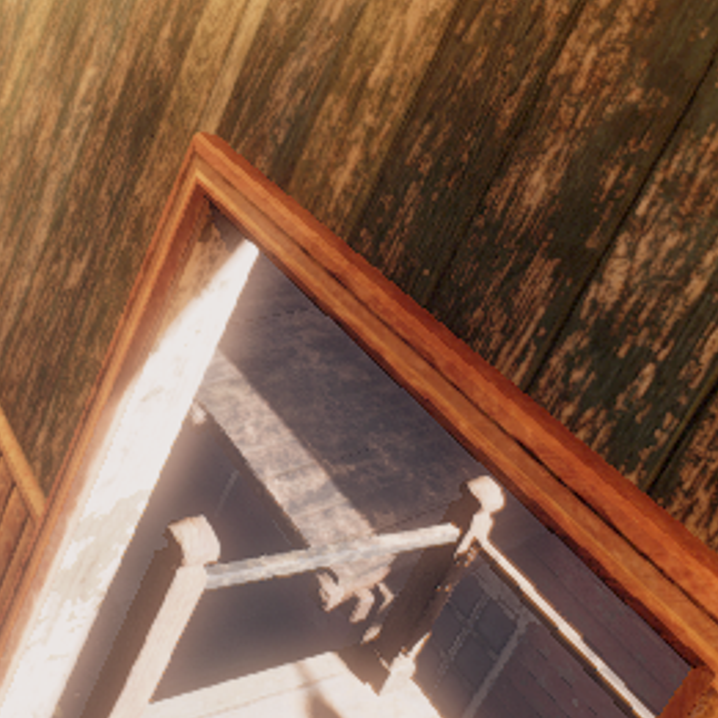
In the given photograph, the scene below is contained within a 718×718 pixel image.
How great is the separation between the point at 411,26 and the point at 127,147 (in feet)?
3.96

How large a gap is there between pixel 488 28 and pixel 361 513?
6.15 metres

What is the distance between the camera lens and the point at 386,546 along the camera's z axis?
13.0ft

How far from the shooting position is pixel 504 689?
8914 mm

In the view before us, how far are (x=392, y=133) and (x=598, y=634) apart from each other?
701 cm

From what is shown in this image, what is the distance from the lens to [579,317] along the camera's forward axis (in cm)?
174

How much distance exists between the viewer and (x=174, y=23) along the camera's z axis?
260 centimetres

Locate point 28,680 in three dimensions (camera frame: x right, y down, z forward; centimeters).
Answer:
(-117, 109, 326)

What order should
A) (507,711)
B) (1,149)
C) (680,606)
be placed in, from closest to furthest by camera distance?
(680,606)
(1,149)
(507,711)

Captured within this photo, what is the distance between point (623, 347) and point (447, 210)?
1.52 ft

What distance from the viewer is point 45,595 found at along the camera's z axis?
3011mm

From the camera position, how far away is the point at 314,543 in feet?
23.9

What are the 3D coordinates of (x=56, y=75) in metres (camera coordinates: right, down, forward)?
(-1.16, -1.08, 3.13)

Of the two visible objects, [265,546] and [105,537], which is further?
[265,546]

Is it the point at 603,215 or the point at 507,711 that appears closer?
the point at 603,215

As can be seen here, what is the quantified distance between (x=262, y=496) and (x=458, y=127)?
6.21 metres

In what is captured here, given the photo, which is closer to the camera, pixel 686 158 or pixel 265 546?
pixel 686 158

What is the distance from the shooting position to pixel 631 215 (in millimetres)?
1657

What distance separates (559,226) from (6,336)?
94.0 inches

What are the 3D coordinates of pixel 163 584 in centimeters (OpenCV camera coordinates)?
(-67, 72, 313)

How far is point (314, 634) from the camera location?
10.5 meters

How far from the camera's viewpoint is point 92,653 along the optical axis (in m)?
9.73

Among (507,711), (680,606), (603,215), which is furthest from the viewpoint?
(507,711)
